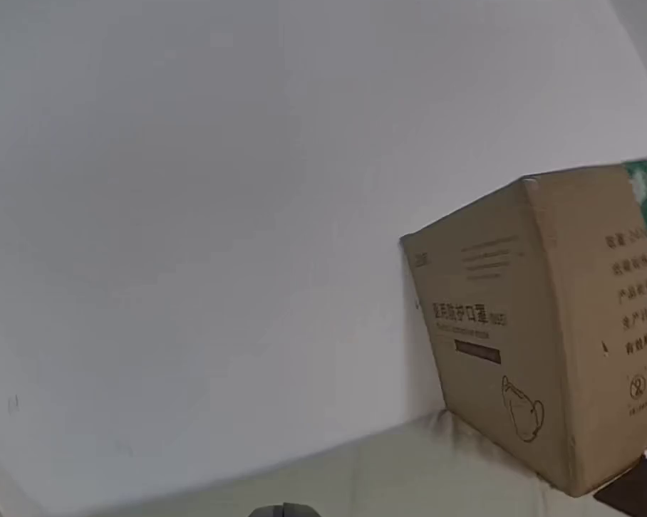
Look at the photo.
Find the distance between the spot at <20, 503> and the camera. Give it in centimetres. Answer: Approx. 88.4 centimetres.
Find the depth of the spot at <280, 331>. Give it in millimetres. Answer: Approx. 1064 millimetres.
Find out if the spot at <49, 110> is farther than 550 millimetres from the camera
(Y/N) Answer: Y.
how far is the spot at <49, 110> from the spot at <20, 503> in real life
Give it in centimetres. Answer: Approx. 129.5 centimetres.
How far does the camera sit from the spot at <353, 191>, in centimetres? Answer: Approx. 113.0 centimetres.
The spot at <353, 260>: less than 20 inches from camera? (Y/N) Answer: N.
